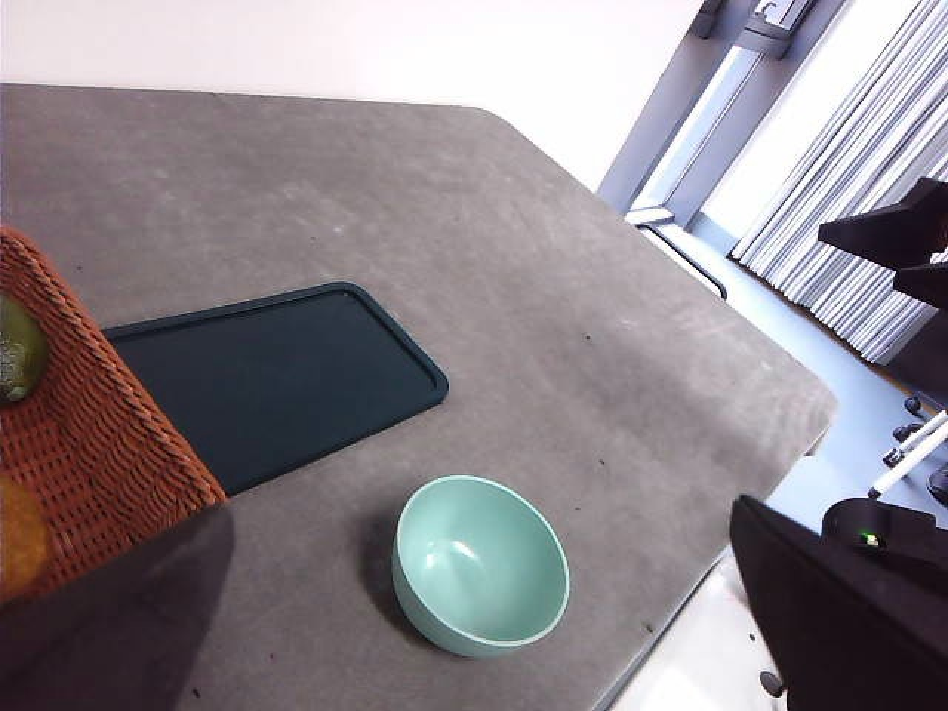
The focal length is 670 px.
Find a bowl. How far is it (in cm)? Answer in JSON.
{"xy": [479, 562], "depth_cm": 48.1}
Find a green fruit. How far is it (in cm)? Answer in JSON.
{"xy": [24, 348], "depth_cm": 39.5}
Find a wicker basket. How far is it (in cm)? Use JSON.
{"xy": [113, 474], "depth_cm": 39.6}
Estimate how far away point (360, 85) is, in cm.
101.4
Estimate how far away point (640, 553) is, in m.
0.569
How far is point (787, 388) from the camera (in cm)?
91.9
